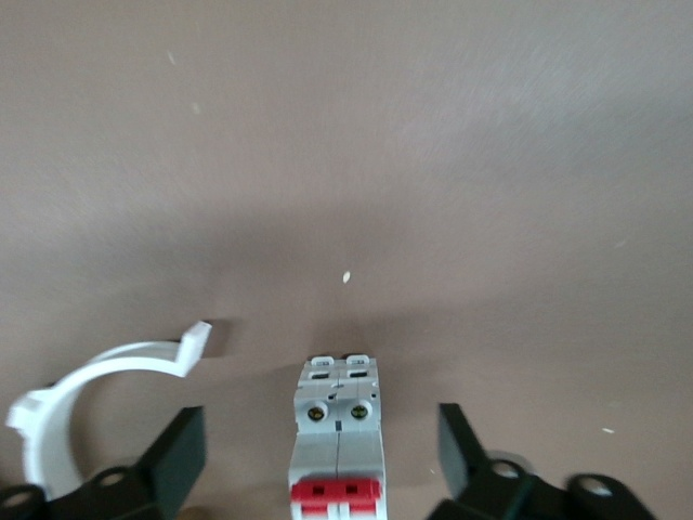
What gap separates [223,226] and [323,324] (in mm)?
67

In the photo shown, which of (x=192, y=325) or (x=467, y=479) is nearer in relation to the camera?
(x=467, y=479)

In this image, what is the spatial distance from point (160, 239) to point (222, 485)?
0.135 metres

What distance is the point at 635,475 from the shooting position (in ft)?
0.716

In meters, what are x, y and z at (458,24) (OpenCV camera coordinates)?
(0.047, -0.102, 0.179)

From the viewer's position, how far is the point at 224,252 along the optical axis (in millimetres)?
200

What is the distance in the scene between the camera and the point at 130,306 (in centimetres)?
20.5

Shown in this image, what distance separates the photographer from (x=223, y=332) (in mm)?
207

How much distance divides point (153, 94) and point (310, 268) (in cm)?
10.5

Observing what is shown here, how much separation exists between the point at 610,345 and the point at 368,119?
0.160 metres

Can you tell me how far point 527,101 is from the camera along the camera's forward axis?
184 millimetres

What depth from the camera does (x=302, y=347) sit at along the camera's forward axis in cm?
20.8

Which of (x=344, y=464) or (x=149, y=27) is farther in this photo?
(x=149, y=27)

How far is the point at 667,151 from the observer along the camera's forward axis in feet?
0.613

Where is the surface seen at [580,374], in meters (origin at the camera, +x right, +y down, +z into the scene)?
(0.116, 0.056, 0.208)

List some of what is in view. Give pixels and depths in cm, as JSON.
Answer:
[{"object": "breaker", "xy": [337, 449], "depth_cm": 16.1}]

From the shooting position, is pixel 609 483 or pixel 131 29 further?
pixel 131 29

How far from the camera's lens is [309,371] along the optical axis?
7.76 inches
